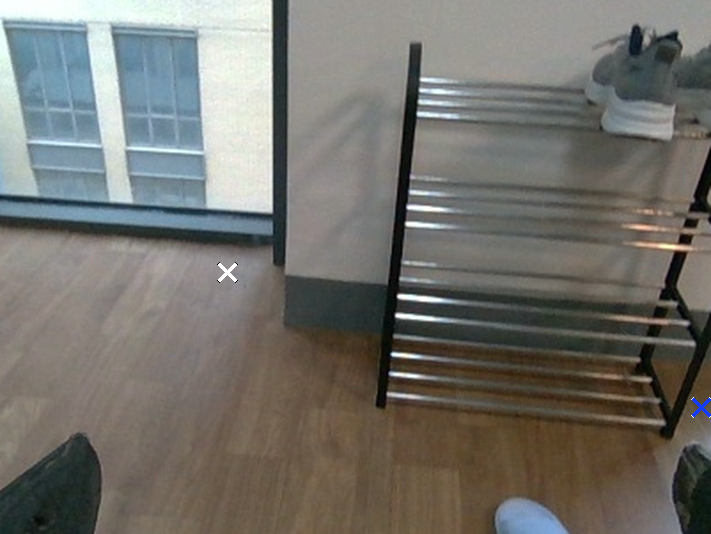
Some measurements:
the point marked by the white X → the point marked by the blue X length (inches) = 36.9
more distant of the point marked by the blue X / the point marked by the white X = point marked by the white X
